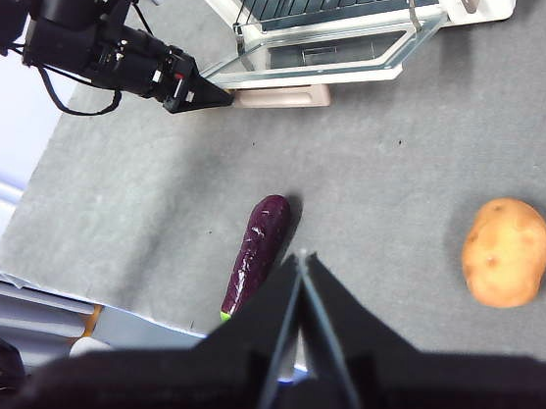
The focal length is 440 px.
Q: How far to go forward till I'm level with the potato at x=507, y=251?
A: 18.7 cm
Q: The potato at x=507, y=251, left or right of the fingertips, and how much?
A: right by 15.8 cm
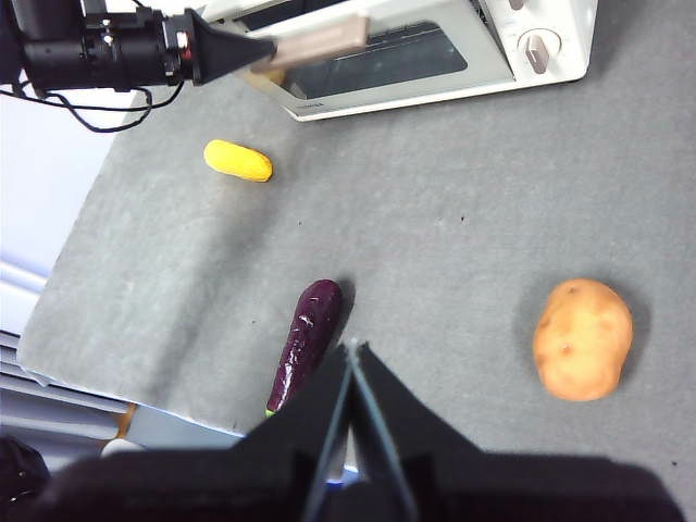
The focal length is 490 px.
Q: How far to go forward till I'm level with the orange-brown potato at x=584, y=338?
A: 18.7 cm
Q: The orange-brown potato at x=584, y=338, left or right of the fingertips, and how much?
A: right by 16.1 cm
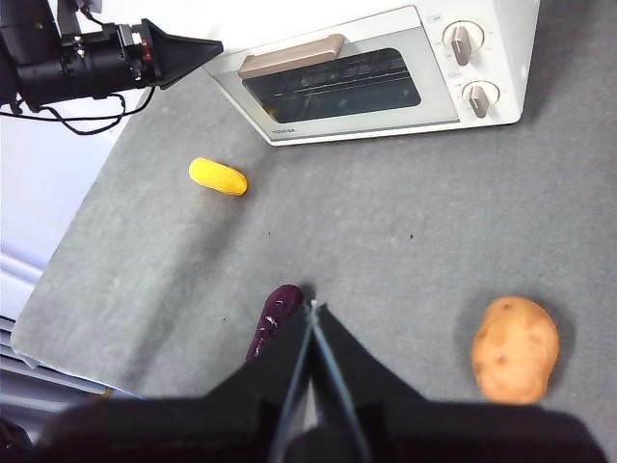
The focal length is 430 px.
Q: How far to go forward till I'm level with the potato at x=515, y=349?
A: 17.5 cm
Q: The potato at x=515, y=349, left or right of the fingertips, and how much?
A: right by 16.0 cm
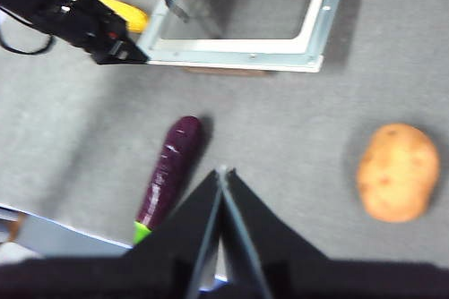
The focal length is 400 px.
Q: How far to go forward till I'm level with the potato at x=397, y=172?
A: 19.0 cm
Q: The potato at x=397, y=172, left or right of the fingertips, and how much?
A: right by 14.9 cm
